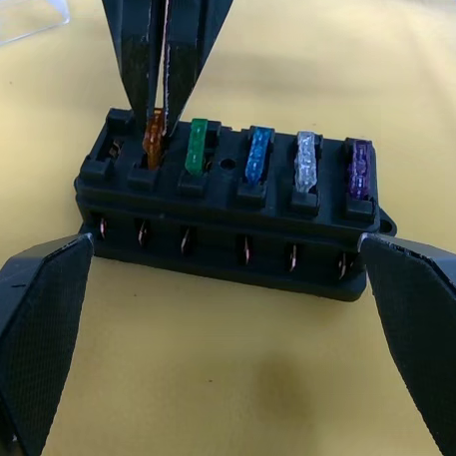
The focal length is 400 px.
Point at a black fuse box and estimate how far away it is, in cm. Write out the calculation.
Pixel: (215, 226)
Endpoints: (79, 172), (395, 228)
Apparent size = √((395 − 79)² + (228 − 172)²) = 321 px
Real size ≈ 9.8 cm
Distance from the camera = focal length × real size / apparent size = 400 × 9.8 / 321 = 12.2 cm
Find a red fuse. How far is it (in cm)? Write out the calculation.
Pixel: (153, 142)
Endpoints: (151, 169), (154, 110)
Apparent size = √((154 − 151)² + (169 − 110)²) = 59 px
Real size ≈ 1.8 cm
Distance from the camera = focal length × real size / apparent size = 400 × 1.8 / 59 = 12.2 cm
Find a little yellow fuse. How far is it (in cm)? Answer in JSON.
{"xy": [195, 157], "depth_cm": 11.8}
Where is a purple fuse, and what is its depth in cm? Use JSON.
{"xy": [359, 189], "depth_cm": 11.3}
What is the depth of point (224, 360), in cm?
11.4
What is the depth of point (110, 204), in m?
0.12
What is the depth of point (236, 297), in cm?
12.7
